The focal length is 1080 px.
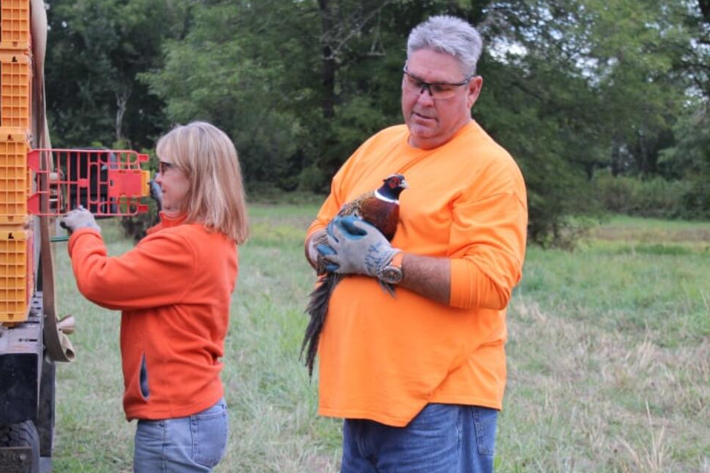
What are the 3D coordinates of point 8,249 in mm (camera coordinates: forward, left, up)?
(3600, 1156, -42)

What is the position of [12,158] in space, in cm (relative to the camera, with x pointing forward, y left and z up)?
(358, 113, 26)

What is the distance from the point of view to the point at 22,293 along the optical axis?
3.65 metres

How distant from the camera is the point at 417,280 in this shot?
9.95ft

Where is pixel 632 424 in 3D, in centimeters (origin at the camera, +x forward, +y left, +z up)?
(689, -178, -120)

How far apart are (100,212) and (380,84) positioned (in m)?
20.7

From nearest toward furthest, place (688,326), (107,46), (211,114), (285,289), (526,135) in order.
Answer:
1. (688,326)
2. (285,289)
3. (526,135)
4. (211,114)
5. (107,46)

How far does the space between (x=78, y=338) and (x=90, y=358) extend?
0.91m

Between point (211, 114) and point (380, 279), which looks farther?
point (211, 114)

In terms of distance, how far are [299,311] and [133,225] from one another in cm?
1142

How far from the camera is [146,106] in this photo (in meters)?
46.8

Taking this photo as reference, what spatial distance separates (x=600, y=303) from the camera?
41.3 ft

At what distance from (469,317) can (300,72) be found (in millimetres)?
23632

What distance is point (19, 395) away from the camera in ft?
10.4

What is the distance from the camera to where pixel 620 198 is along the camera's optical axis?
5619 cm

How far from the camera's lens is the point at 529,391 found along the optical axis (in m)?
7.80

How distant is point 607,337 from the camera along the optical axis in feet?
33.7

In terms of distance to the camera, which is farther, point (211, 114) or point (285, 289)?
point (211, 114)

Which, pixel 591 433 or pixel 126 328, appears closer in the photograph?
pixel 126 328

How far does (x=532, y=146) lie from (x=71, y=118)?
26115 millimetres

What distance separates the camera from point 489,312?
321 centimetres

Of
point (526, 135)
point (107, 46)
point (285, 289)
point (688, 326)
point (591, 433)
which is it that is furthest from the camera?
point (107, 46)

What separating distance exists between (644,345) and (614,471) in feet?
13.1
